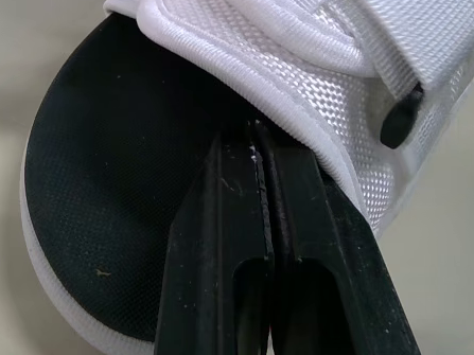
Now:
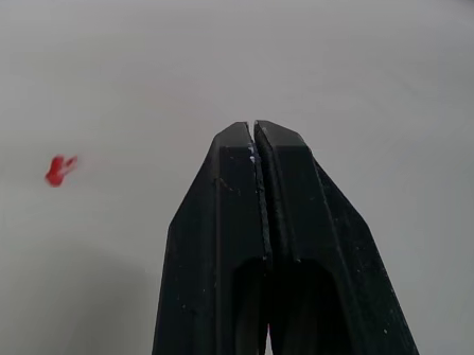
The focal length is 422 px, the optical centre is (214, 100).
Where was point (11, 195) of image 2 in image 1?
out of view
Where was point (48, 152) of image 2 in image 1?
out of view
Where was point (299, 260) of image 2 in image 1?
on the gripper
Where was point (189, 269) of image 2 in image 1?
on the gripper
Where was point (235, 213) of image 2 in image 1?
on the gripper
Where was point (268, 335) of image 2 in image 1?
on the gripper
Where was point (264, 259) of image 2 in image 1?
on the gripper
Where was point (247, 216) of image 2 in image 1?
on the gripper
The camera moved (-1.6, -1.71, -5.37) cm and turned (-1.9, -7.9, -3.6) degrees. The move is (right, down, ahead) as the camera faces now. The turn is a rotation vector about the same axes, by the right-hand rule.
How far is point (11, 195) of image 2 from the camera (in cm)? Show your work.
Match in image 1: out of view, so can't triangulate
Depth ≈ 14.0 cm
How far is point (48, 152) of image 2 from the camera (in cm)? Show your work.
Match in image 1: out of view, so can't triangulate
Depth ≈ 15.2 cm
